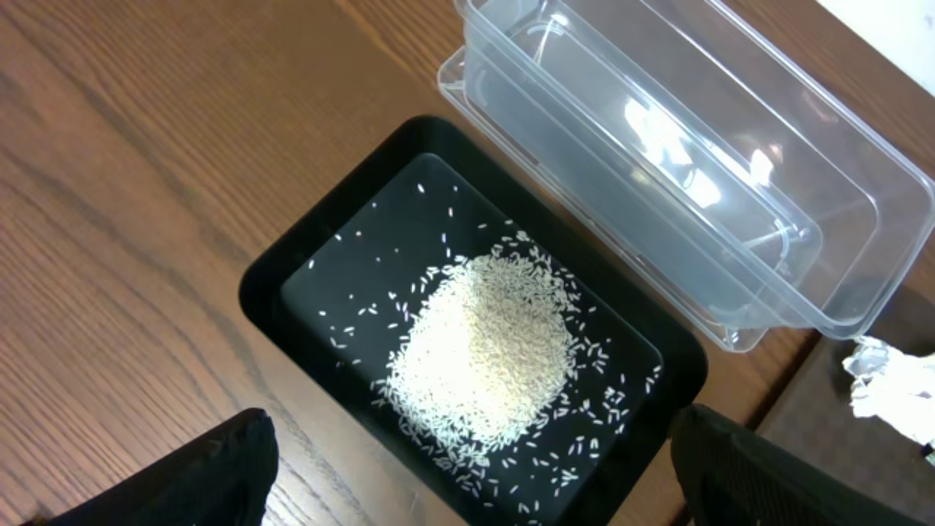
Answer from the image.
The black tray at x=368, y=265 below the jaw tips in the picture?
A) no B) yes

A

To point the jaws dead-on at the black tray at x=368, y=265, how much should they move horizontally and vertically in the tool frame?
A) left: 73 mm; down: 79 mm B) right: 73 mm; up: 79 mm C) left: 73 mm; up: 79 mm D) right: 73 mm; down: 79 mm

A

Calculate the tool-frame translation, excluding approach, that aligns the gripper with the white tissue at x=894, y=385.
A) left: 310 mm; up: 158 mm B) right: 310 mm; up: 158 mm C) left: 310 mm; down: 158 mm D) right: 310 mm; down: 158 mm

D

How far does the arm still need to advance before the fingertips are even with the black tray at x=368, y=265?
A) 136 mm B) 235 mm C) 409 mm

B

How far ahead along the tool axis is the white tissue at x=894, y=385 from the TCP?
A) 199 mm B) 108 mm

A

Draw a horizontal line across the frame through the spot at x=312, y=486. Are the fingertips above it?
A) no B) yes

B

